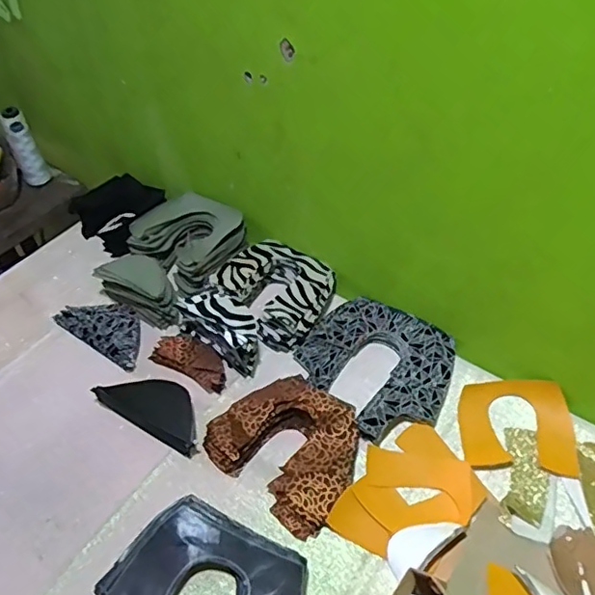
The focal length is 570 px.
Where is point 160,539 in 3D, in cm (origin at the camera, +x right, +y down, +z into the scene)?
(-14.3, 25.3, 57.6)

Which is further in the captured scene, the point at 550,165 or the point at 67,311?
the point at 67,311

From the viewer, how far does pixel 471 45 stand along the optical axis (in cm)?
53.3

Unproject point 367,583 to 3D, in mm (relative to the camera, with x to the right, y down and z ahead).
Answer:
(73, 296, 572)

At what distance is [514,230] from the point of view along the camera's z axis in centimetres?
58.3

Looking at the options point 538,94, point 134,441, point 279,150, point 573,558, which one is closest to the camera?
point 538,94

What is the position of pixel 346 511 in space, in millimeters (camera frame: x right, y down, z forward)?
(55, 241, 625)

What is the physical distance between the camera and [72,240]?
93.7 cm

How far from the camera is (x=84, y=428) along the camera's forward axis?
0.703m

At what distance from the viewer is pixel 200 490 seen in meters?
0.652

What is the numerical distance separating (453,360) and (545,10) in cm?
41.1

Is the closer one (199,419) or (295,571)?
(295,571)

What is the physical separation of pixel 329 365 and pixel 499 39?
1.373 ft

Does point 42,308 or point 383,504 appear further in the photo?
point 42,308

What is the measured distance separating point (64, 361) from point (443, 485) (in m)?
0.522

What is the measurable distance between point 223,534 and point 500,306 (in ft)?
1.342

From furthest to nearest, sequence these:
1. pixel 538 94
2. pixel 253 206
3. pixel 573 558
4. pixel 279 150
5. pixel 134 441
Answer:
1. pixel 253 206
2. pixel 279 150
3. pixel 134 441
4. pixel 573 558
5. pixel 538 94

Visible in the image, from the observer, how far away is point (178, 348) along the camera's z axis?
0.758 m

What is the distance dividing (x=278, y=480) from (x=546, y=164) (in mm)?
426

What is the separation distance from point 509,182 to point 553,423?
1.013 feet

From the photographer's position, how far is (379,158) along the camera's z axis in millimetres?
659

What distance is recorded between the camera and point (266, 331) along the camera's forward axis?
78.1 cm

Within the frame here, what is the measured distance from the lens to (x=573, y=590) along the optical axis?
53.5 centimetres
